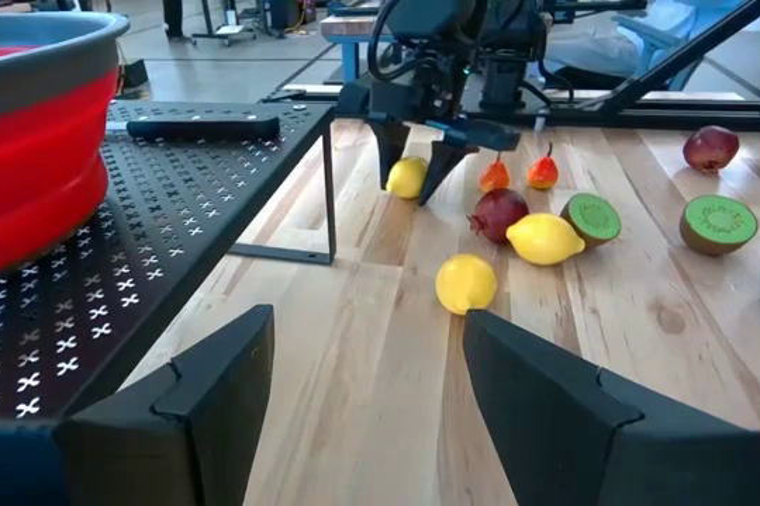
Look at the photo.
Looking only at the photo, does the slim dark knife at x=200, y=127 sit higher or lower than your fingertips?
In the photo, the slim dark knife at x=200, y=127 appears higher than the fingertips.
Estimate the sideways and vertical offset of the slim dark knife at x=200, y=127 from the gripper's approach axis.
Move 9.7 cm to the left and 3.4 cm up.
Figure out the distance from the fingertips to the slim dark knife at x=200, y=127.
Close to 23.4 cm.
